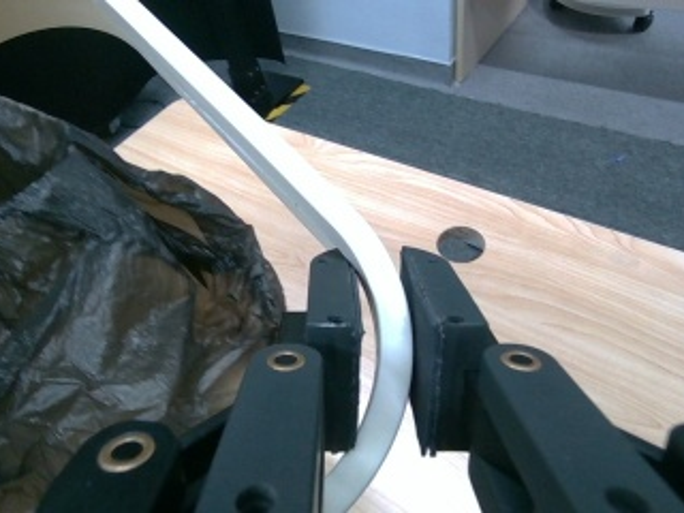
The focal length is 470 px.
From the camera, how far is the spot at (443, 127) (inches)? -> 61.2
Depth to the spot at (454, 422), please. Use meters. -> 0.079
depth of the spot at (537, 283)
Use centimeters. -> 45.2
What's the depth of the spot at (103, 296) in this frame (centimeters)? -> 16.0
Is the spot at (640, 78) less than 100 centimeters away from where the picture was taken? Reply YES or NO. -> NO.
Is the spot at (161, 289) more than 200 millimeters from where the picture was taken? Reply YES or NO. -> NO.
